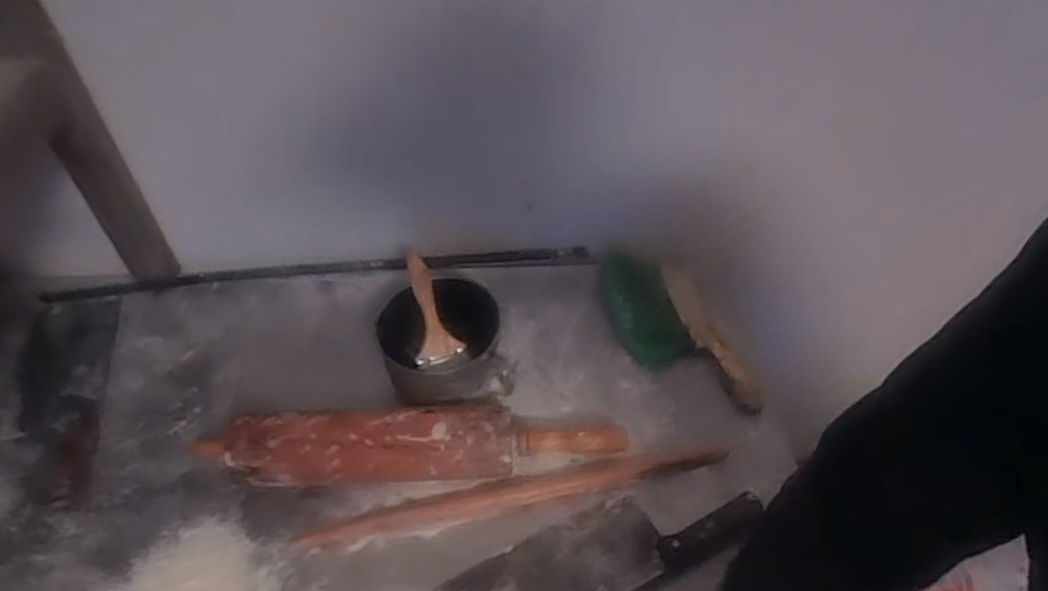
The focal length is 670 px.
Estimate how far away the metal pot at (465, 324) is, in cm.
79.5
